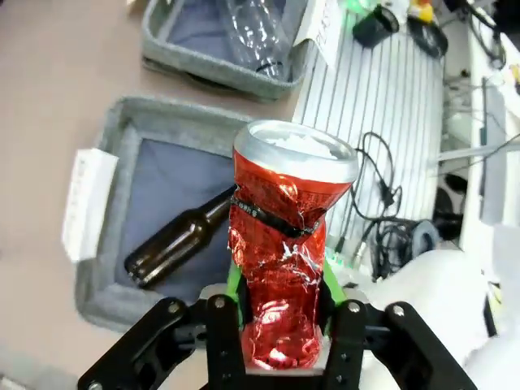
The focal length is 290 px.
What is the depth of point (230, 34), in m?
0.42
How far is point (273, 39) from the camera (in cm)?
43.7
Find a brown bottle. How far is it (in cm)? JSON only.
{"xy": [175, 244], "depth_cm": 35.2}
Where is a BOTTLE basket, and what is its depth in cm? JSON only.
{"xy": [106, 138], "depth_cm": 30.3}
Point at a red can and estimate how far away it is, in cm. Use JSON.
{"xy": [284, 244], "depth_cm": 11.9}
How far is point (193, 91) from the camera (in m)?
0.41
